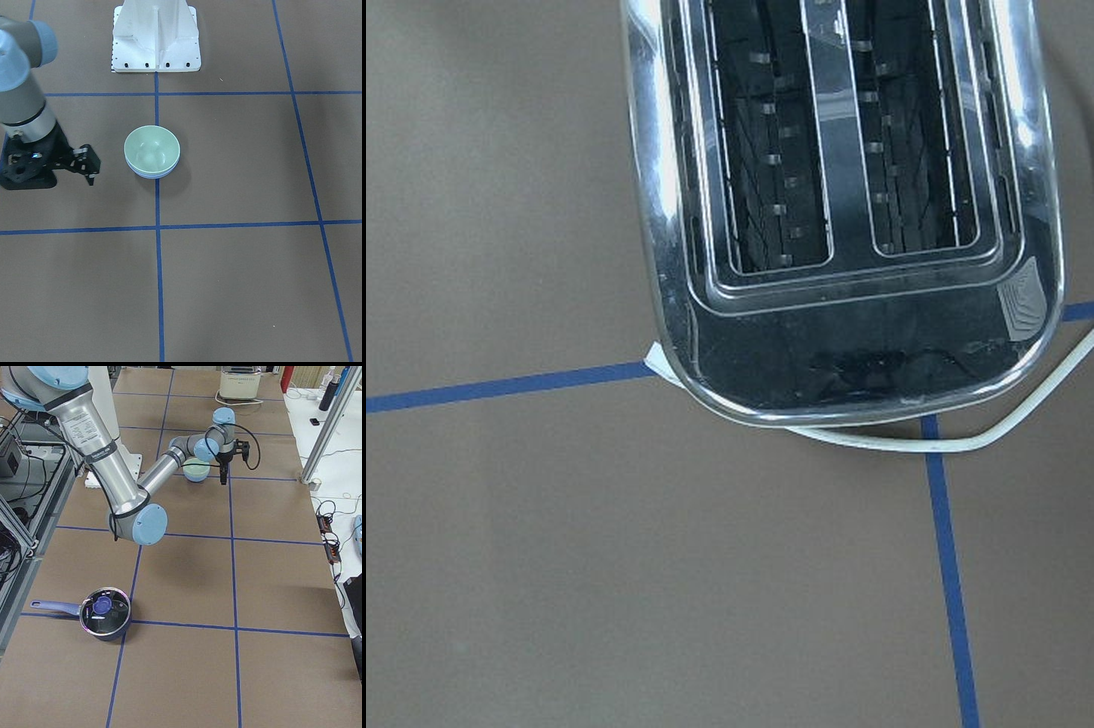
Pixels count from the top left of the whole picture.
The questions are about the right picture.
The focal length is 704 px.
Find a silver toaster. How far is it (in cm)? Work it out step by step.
Location: (839, 198)
Edges: (642, 219), (1057, 192)
Size in pixels = sqrt((1057 - 642)^2 + (219 - 192)^2) = 416 px
Actual size ≈ 15.1 cm
Depth = focal length * actual size / size in pixels = 704 * 15.1 / 416 = 25.6 cm
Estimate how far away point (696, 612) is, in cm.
43.0
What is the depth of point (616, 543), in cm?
43.7
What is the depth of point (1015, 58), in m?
0.258
